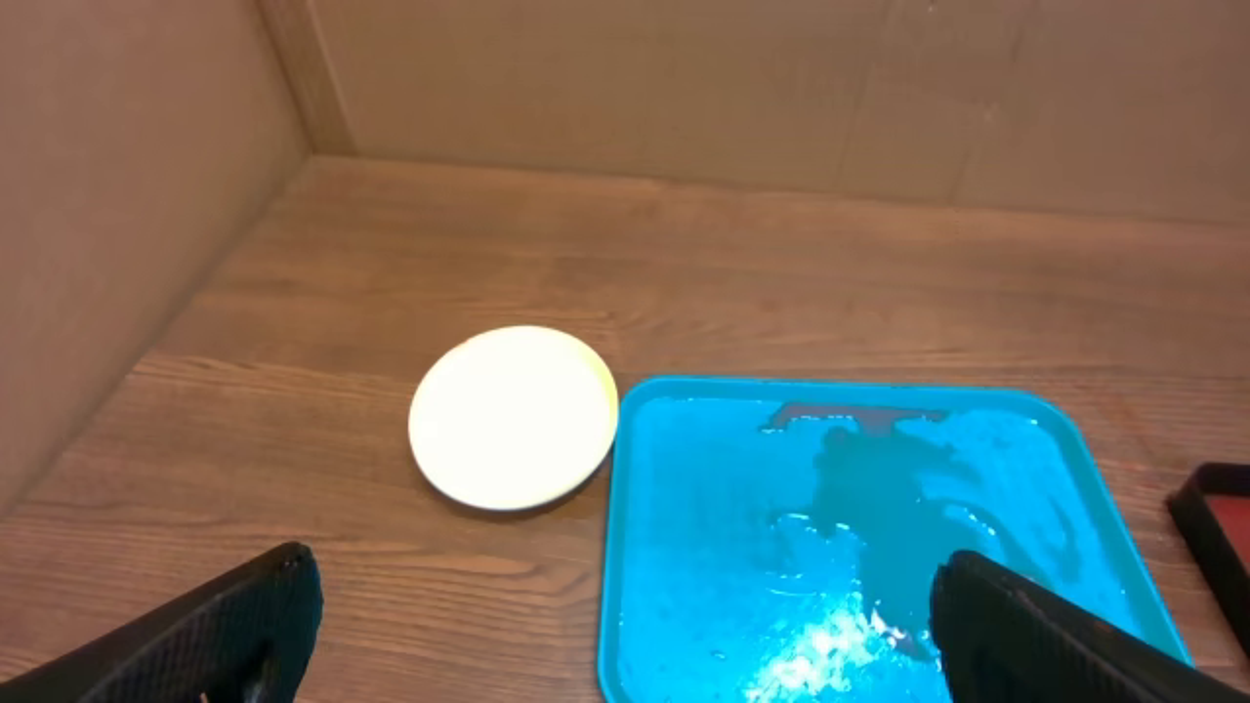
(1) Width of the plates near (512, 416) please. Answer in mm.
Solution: In reality, the plates near (512, 416) is 188 mm wide.
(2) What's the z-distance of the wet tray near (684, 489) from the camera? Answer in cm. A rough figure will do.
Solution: The camera sees the wet tray near (684, 489) at a depth of 54 cm.
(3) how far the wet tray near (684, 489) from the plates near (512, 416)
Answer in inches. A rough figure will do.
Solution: The plates near (512, 416) lies at a distance from the wet tray near (684, 489) of about 7 in.
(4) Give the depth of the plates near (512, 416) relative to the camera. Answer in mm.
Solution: The distance from the camera to the plates near (512, 416) is 593 mm.
